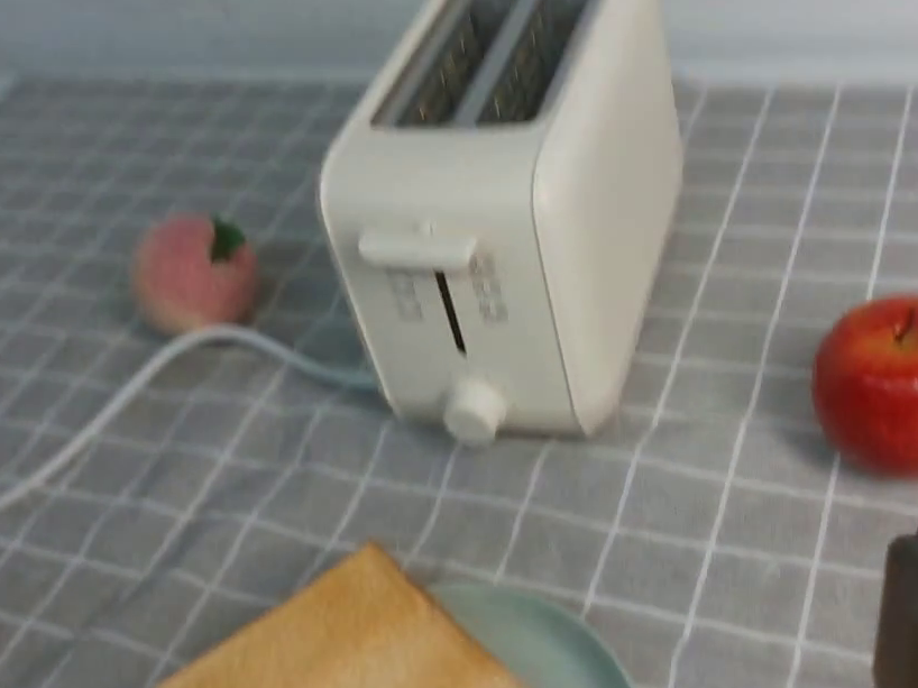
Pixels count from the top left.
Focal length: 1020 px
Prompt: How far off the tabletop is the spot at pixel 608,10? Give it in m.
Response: 0.171 m.

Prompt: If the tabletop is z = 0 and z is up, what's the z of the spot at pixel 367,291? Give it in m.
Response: 0.113 m.

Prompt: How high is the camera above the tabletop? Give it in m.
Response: 0.399 m.

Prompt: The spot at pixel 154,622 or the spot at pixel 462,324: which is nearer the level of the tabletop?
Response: The spot at pixel 154,622.

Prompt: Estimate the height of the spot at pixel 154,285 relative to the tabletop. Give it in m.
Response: 0.058 m.

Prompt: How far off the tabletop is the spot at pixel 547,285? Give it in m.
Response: 0.118 m.

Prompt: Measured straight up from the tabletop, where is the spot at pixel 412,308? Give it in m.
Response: 0.105 m.

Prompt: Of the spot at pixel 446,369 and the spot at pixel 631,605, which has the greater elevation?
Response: The spot at pixel 446,369.

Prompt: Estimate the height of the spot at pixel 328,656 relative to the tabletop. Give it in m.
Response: 0.043 m.

